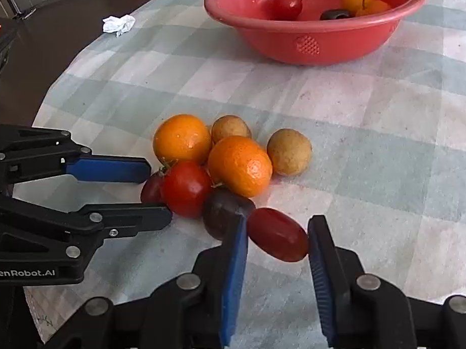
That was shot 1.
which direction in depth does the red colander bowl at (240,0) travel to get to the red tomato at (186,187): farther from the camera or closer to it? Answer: Closer
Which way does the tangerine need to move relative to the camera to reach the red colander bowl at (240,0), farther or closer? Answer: Farther
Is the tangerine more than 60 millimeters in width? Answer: No
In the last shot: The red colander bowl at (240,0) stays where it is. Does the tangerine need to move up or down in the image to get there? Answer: Up
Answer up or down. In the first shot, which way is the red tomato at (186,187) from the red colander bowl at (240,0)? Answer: Down
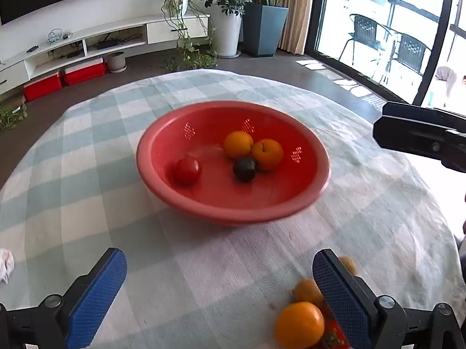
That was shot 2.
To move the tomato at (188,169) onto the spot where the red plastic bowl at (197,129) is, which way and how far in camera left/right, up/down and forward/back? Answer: 6 millimeters right, 55 millimeters up, 42 millimeters forward
